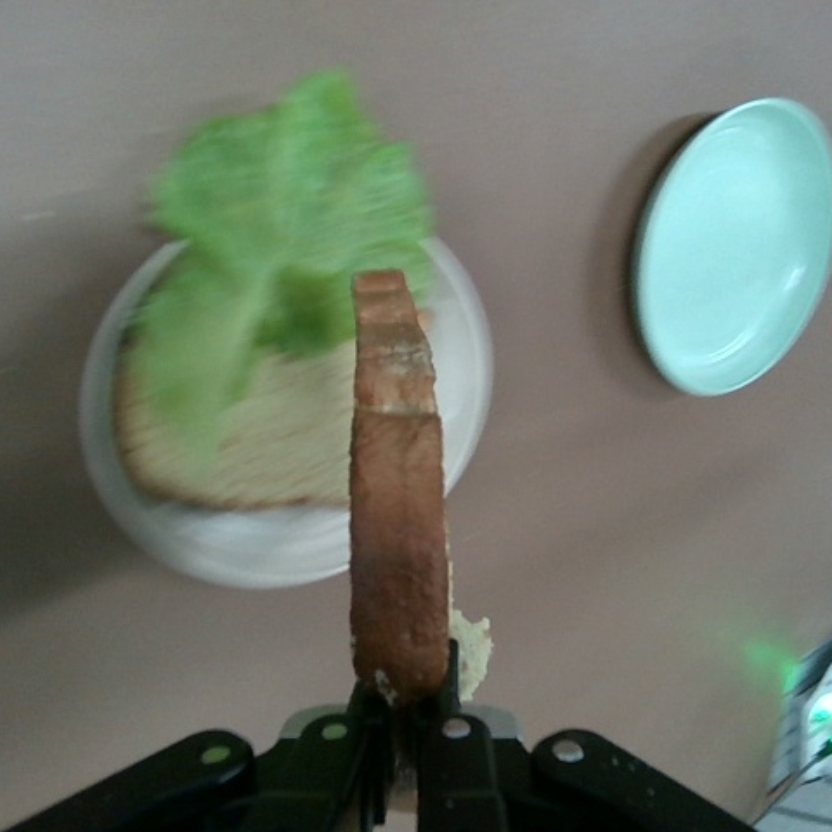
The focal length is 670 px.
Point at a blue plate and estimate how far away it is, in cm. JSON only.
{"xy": [737, 241], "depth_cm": 47.9}
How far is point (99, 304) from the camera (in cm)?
29.1
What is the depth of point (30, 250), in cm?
27.2
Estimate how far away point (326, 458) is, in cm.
35.0
